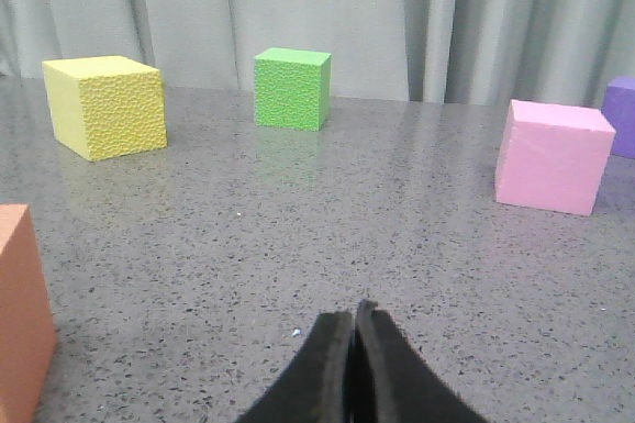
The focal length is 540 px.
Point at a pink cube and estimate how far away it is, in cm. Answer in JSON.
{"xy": [555, 147], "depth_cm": 35.1}
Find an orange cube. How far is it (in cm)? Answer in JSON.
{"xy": [28, 334], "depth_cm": 18.2}
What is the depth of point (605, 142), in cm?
34.2
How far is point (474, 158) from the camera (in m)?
0.459
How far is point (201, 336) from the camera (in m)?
0.226
